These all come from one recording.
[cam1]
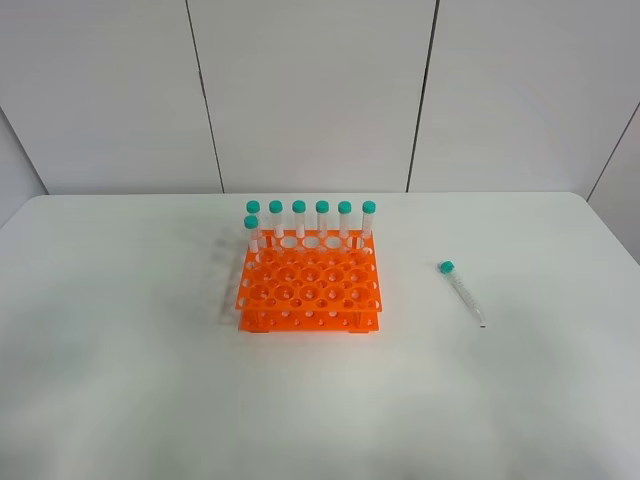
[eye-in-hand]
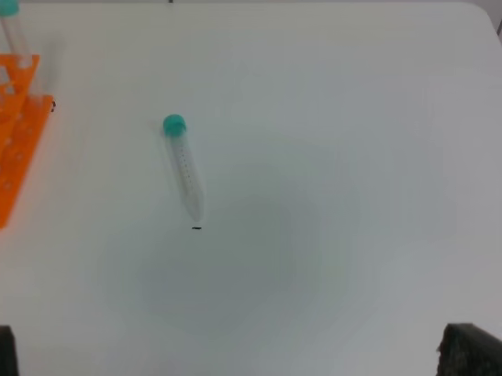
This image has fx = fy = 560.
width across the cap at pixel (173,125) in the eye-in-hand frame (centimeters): 2.2
